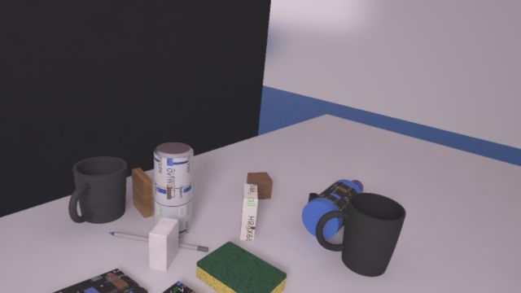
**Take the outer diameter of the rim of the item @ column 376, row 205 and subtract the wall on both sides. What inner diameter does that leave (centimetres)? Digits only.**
6.9

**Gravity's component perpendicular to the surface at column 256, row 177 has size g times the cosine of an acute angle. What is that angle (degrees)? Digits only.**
2

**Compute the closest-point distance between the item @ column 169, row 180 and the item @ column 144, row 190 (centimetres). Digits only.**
2.5

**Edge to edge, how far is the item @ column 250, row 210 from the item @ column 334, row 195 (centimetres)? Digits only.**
7.5

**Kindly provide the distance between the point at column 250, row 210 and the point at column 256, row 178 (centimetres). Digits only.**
13.8

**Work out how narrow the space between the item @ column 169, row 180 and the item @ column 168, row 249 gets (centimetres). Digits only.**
2.3

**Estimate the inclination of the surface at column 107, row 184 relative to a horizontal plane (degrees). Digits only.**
87

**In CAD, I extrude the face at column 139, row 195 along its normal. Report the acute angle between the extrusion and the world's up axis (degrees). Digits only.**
90

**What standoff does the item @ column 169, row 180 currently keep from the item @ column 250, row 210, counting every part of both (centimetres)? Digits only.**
7.5

